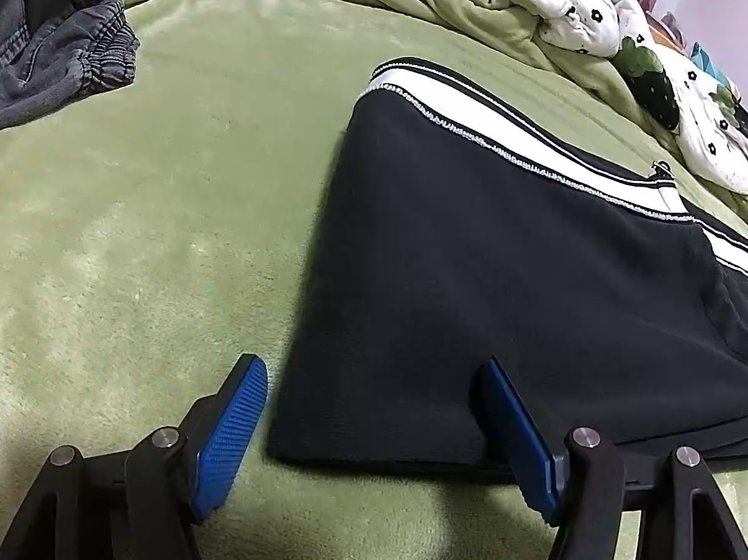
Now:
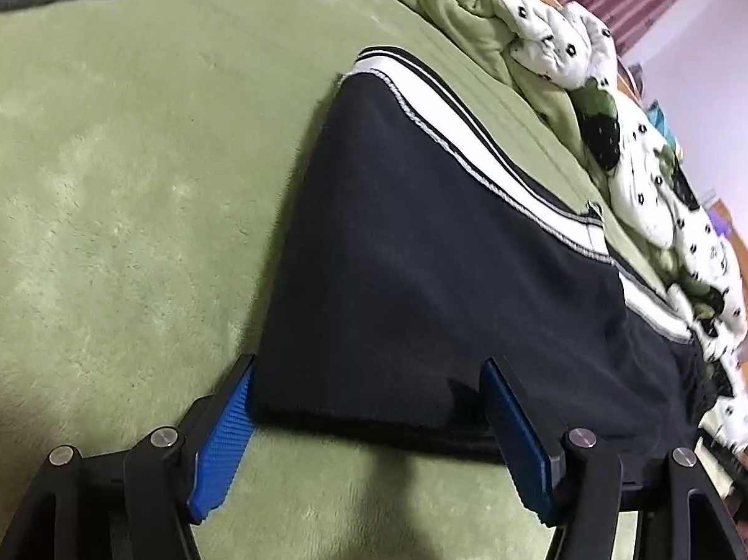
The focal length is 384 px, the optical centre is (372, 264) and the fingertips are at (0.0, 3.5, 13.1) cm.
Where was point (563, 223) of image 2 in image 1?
[632, 192]
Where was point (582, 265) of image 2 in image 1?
[660, 231]
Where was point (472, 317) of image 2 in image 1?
[529, 319]
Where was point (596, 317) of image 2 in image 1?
[687, 286]
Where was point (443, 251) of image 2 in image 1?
[486, 253]
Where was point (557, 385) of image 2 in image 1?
[641, 373]
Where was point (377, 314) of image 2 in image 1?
[405, 337]
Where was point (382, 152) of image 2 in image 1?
[405, 164]
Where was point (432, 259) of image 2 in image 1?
[472, 264]
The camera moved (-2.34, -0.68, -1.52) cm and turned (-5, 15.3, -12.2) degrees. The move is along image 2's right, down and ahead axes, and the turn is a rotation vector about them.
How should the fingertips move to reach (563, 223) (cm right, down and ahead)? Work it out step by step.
In image 1: (632, 192)
Lens distortion: too large to triangulate
Estimated depth: about 27.0 cm
Right of the camera: about 14.8 cm
Down from the camera: about -3.2 cm
From the fingertips = (right, down, depth) - fingertips = (14.8, -3.2, 27.0) - (0.0, 3.5, 13.1) = (14.8, -6.7, 13.9) cm
Between the fingers? no
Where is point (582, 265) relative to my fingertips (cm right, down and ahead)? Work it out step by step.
In image 1: (660, 231)
Lens distortion: too large to triangulate
Estimated depth: about 24.0 cm
Right of the camera: about 14.7 cm
Down from the camera: about 0.1 cm
From the fingertips = (right, down, depth) - fingertips = (14.7, 0.1, 24.0) - (0.0, 3.5, 13.1) = (14.7, -3.4, 10.9) cm
Between the fingers? no
